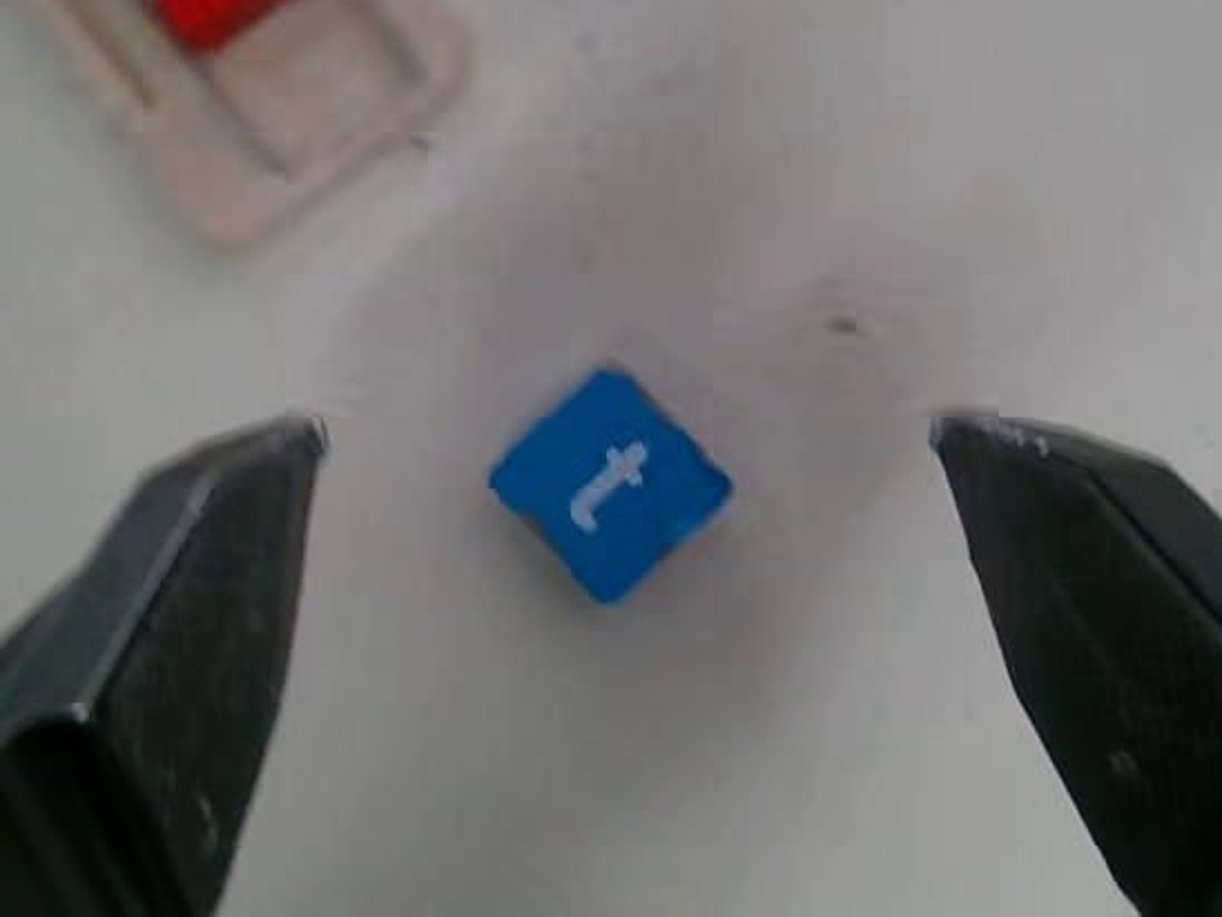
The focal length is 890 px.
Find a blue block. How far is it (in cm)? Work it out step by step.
Position in the image: (607, 480)
Edges: (547, 417), (673, 550)
Apparent size = sqrt((673 - 547)^2 + (550 - 417)^2) = 183 px
True size: about 2.8 cm
Depth = focal length * true size / apparent size = 890 * 2.8 / 183 = 13.6 cm
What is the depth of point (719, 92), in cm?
17.3
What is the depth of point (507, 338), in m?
0.168
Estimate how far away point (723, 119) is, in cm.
17.3
